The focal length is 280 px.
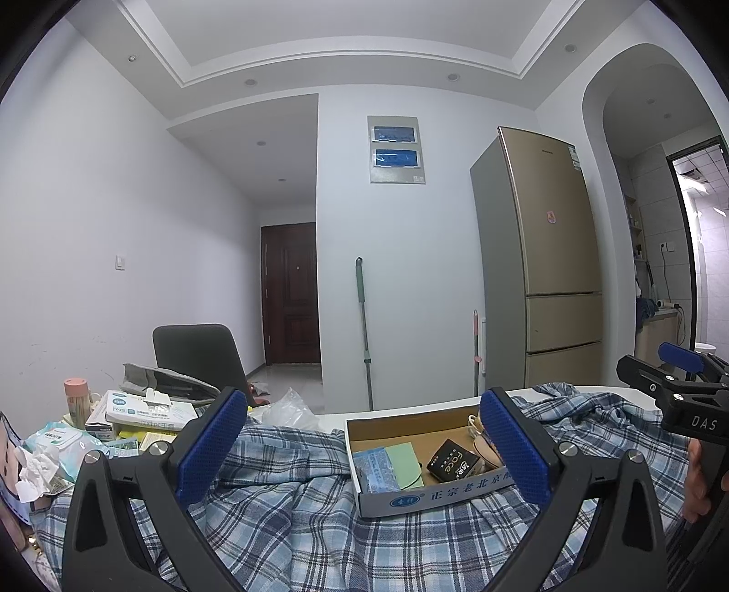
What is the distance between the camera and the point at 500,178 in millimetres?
1137

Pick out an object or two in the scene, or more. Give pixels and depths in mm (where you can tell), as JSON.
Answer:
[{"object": "shallow cardboard box", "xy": [428, 493], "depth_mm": 236}, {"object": "blue plaid shirt", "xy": [318, 523], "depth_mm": 211}, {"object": "dark chair", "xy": [196, 355], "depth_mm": 856}, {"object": "gold fridge", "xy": [542, 273], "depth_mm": 1035}, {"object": "pink-capped jar", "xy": [75, 401]}]

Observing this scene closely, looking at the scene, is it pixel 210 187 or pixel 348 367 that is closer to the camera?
pixel 348 367

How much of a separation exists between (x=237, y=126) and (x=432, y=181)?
1643 mm

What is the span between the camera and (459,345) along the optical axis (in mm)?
1523

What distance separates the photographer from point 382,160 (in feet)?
4.933

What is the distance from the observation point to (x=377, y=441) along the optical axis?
15.91 inches

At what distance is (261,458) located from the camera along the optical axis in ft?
0.969

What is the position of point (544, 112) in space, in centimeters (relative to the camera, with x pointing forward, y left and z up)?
(143.4, -139.8, 151.9)

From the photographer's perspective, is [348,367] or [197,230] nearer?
[348,367]

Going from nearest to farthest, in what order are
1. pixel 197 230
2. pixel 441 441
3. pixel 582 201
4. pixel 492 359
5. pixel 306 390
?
1. pixel 441 441
2. pixel 582 201
3. pixel 492 359
4. pixel 197 230
5. pixel 306 390

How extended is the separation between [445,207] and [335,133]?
32.52 inches

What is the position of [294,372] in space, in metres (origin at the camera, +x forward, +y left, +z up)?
(3.712, 0.961, -0.891)

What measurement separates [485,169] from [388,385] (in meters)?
1.306

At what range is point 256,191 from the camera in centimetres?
332.1

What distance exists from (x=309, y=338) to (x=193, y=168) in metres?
2.823

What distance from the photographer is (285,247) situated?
13.427 ft

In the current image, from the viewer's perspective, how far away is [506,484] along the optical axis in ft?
0.833
